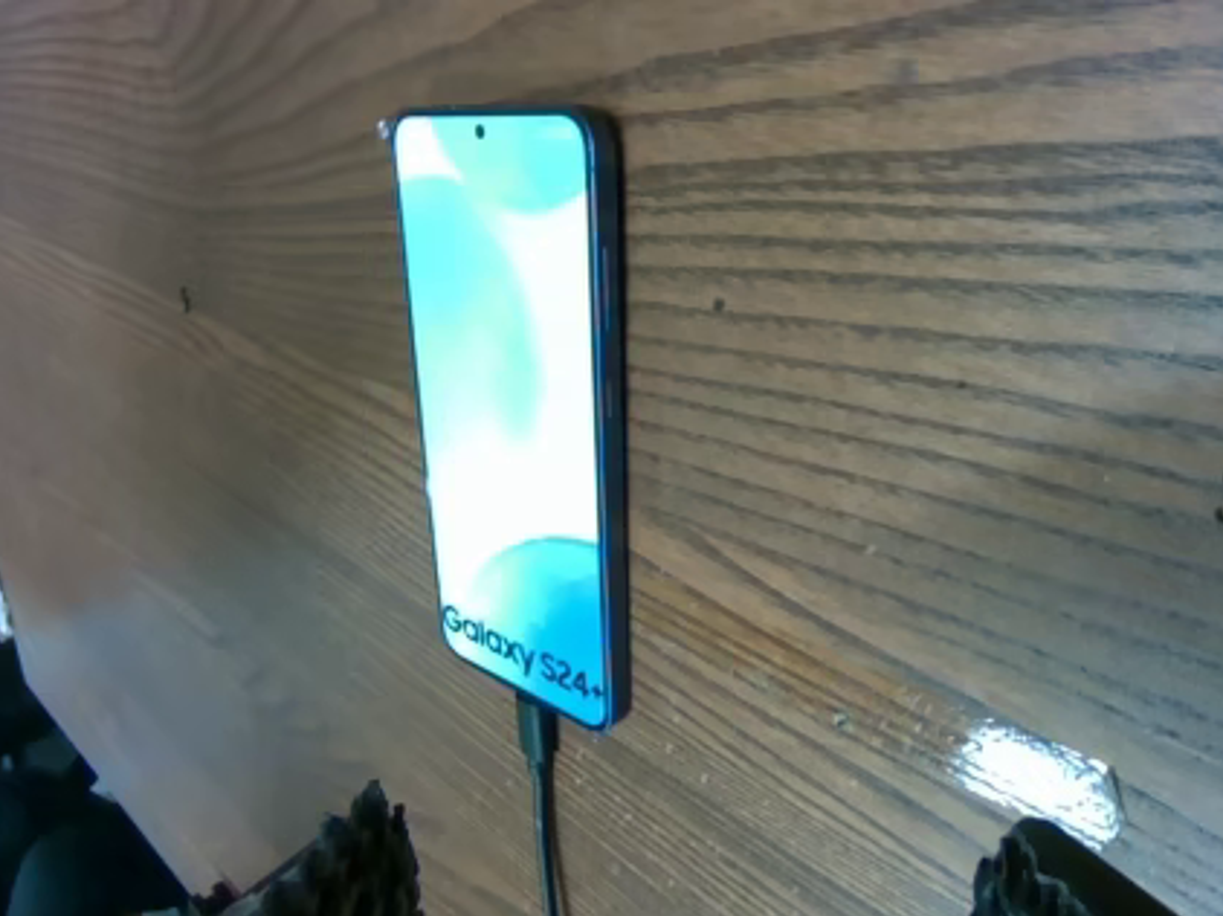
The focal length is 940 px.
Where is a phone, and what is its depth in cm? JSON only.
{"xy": [511, 215], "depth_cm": 22.1}
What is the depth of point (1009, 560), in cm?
17.2
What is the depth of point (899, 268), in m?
0.17
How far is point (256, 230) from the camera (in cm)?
32.6
